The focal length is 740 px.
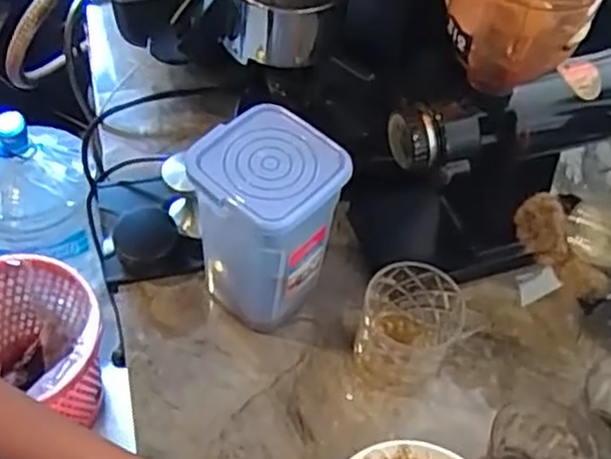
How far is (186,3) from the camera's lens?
0.724 meters

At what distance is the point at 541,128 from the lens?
2.126 feet

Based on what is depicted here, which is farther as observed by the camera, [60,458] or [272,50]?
[272,50]

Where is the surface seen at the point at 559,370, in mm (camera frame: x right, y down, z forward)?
(234, 130, 697)

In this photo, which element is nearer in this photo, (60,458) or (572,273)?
(60,458)

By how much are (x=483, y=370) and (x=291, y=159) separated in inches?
11.14

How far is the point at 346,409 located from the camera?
0.662 m

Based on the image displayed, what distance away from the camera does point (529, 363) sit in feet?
2.299

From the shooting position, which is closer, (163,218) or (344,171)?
(344,171)

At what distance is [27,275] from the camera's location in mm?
1421

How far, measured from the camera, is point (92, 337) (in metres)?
1.330

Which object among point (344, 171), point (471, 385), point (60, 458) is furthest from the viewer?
point (471, 385)

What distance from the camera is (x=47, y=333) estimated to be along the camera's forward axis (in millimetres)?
1462

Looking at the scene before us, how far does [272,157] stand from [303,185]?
3.5 cm

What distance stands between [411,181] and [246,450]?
1.098ft

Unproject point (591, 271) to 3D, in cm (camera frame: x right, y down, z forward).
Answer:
(23.0, 3.3, 60.9)

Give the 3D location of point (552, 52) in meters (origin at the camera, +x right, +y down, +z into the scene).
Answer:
(0.173, -0.124, 0.524)

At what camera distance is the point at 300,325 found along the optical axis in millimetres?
712

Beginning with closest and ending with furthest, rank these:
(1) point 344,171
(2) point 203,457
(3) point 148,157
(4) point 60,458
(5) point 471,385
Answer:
(4) point 60,458
(1) point 344,171
(2) point 203,457
(5) point 471,385
(3) point 148,157

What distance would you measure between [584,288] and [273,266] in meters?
0.252

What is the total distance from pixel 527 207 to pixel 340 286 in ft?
0.662

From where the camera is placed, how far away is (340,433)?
2.138 ft

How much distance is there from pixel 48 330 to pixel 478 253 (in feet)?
3.323
